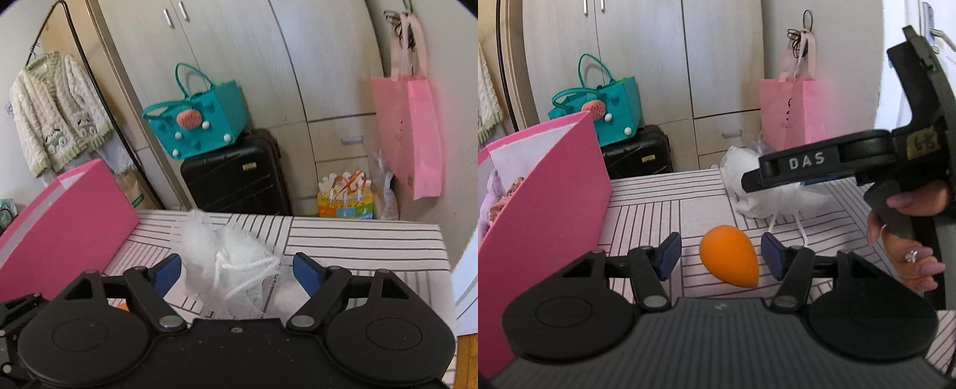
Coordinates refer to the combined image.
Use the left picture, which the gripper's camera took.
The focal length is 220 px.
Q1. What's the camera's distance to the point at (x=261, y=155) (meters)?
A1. Approx. 0.733 m.

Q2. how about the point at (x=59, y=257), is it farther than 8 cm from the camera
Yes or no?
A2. Yes.

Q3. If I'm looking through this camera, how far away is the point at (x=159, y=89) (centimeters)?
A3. Approx. 85.8 cm.

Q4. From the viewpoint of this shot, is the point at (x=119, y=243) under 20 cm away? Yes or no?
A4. No.

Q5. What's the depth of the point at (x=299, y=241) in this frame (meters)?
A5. Approx. 0.192 m.

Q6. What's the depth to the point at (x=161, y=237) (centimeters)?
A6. Approx. 26.1 cm.

